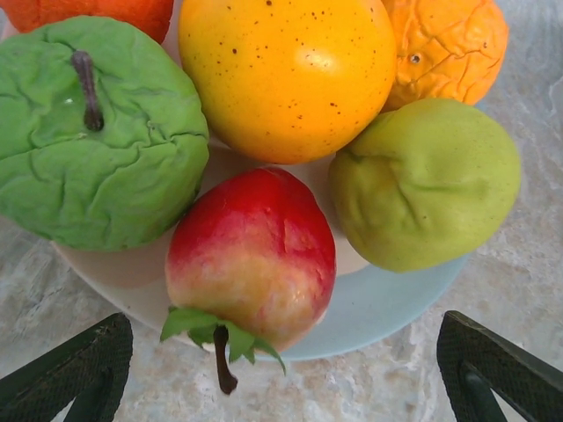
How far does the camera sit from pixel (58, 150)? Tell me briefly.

Depth: 8.6 cm.

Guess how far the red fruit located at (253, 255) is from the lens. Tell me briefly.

Somewhere near 10.3 cm.

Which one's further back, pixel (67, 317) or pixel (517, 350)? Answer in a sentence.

Pixel (67, 317), it's more distant.

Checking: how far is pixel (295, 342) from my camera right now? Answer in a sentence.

It's about 11.5 cm away.

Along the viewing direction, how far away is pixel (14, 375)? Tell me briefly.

6.2 cm, roughly.

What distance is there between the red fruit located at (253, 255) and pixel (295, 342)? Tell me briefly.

About 3.5 cm apart.

